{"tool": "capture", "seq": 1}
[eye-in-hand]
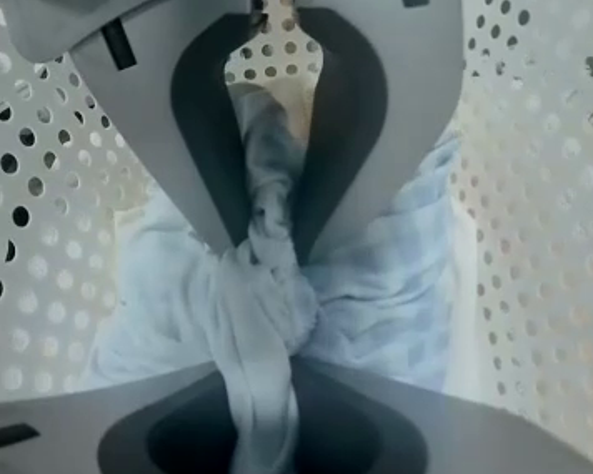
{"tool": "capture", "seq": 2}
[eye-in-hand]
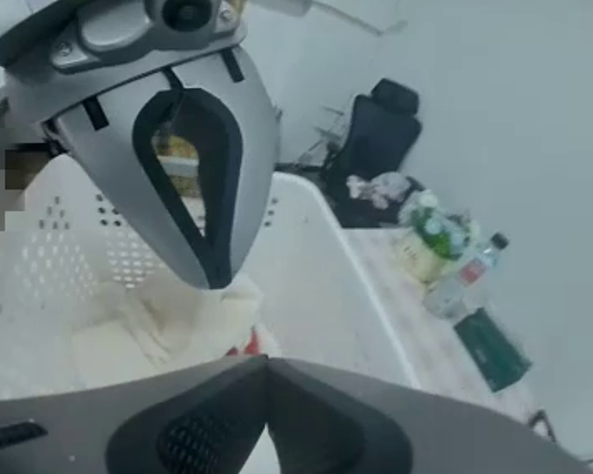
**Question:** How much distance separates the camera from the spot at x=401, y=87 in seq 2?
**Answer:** approximately 1430 mm

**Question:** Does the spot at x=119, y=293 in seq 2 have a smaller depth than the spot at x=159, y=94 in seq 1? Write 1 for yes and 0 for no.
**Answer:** 0

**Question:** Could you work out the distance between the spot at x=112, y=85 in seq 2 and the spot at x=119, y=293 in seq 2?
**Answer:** approximately 260 mm

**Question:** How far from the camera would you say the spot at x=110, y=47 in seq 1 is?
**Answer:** approximately 40 mm

